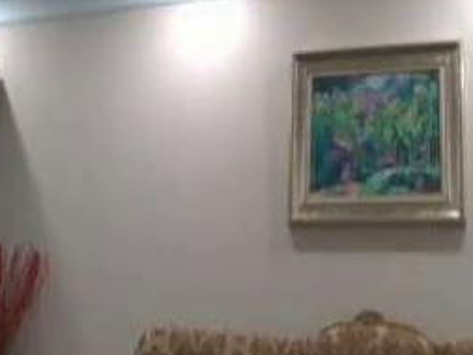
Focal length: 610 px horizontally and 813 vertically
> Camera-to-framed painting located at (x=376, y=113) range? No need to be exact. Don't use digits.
Nine feet
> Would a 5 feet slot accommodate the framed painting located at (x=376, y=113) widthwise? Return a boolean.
True
